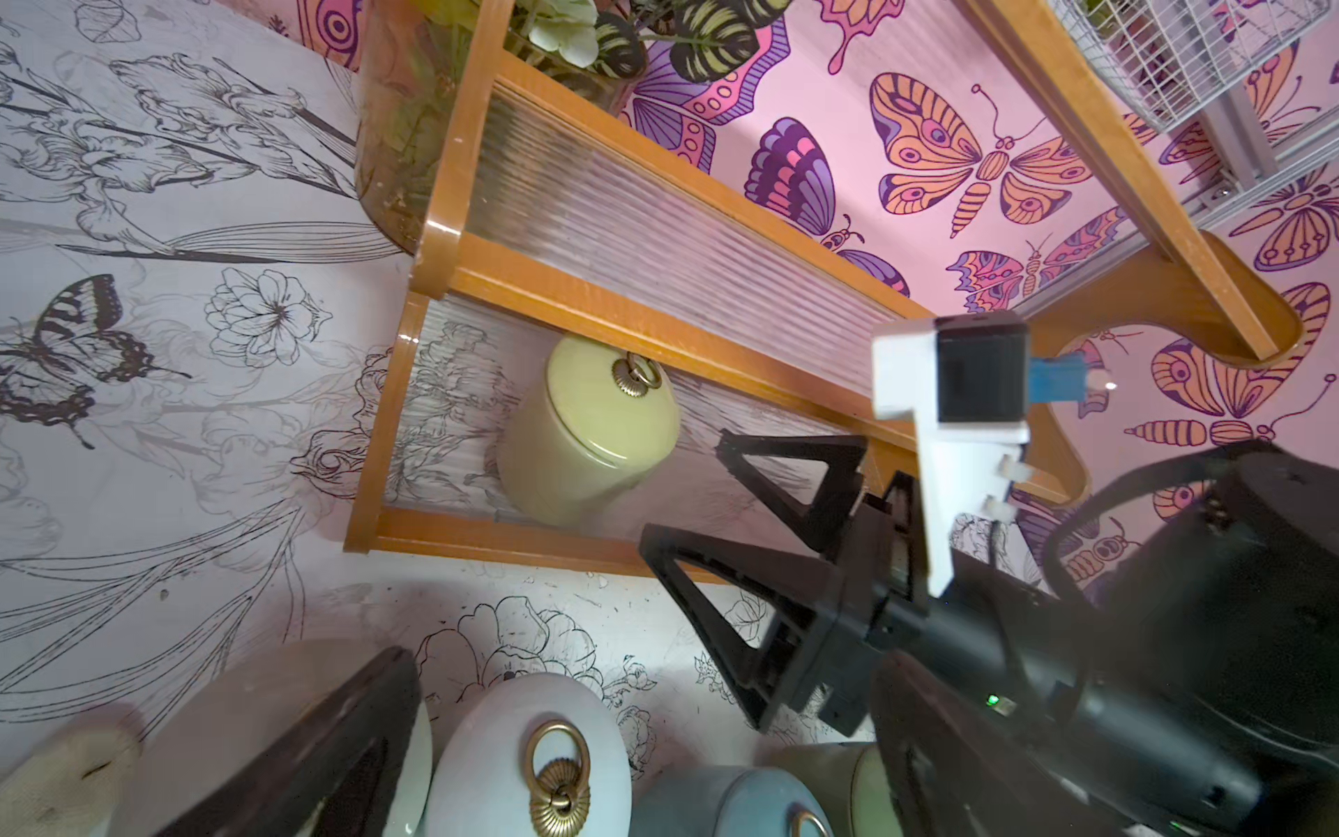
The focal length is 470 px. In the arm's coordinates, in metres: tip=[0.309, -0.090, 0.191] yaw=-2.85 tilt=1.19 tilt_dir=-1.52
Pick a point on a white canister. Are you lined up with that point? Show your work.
White canister: pixel (532, 762)
Going straight down, the gripper lands at: (498, 724)
Gap right in the image ≈ 0.012 m
Gap up in the image ≈ -0.010 m
Image right, in the arm's axes = (cos(yaw), sin(yaw)) = (cos(-2.85), sin(-2.85)) = (-0.958, -0.287)
Image up, in the arm's axes = (-sin(yaw), cos(yaw)) = (0.287, -0.958)
Move = gap right × image right + gap up × image up = 0.012 × (-0.958, -0.287) + (-0.010) × (0.287, -0.958) = (-0.014, 0.006) m
New position = tip + move = (0.309, -0.090) + (-0.014, 0.006) = (0.295, -0.084) m
Length of the move = √((-0.014)² + 0.006²) = 0.015 m
Lined up (within 0.02 m)? 0.015 < 0.02, so yes
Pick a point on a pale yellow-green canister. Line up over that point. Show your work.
Pale yellow-green canister: pixel (593, 428)
Going straight down, the gripper lands at: (498, 724)
Gap right in the image ≈ 0.016 m
Gap up in the image ≈ 0.109 m
Image right, in the arm's axes = (cos(yaw), sin(yaw)) = (cos(-2.85), sin(-2.85)) = (-0.958, -0.287)
Image up, in the arm's axes = (-sin(yaw), cos(yaw)) = (0.287, -0.958)
Move = gap right × image right + gap up × image up = 0.016 × (-0.958, -0.287) + 0.109 × (0.287, -0.958) = (0.016, -0.109) m
New position = tip + move = (0.309, -0.090) + (0.016, -0.109) = (0.325, -0.199) m
Length of the move = √(0.016² + (-0.109)²) = 0.110 m
Lined up already (within 0.02 m)? 0.110 ≥ 0.02, so no
